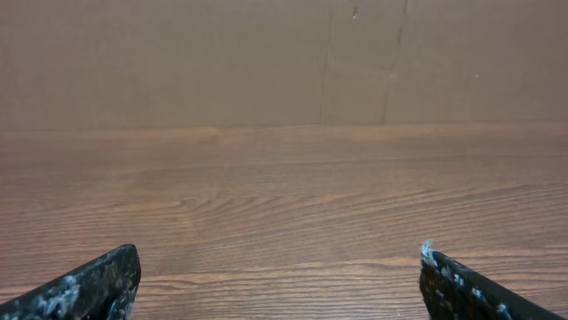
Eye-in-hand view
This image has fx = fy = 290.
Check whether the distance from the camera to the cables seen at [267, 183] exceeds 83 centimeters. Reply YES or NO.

Not visible.

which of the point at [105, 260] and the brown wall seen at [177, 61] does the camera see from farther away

brown wall seen at [177, 61]

